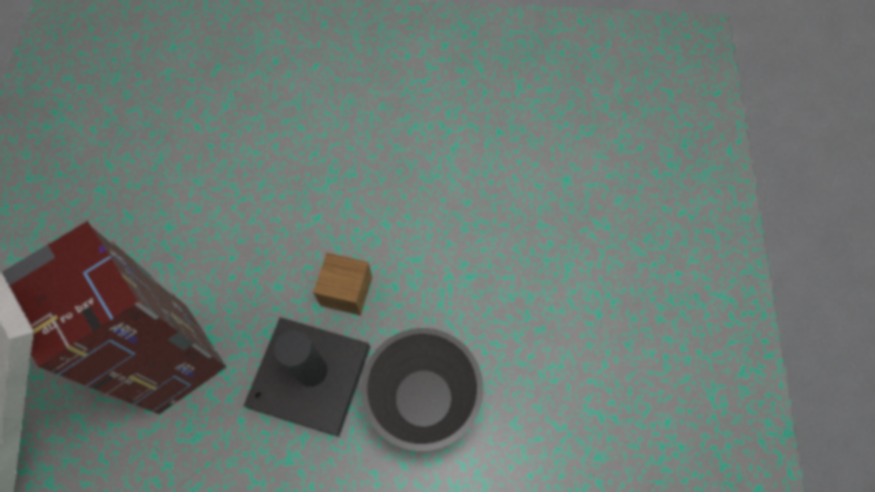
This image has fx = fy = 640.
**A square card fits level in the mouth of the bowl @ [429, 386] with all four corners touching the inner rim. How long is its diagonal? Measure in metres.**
0.077

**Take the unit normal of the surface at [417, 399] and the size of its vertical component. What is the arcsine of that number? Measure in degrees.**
90

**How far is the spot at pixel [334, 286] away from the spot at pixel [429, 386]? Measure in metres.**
0.105

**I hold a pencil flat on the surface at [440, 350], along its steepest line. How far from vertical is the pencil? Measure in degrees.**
21

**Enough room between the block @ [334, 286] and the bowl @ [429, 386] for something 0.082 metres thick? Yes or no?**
No.

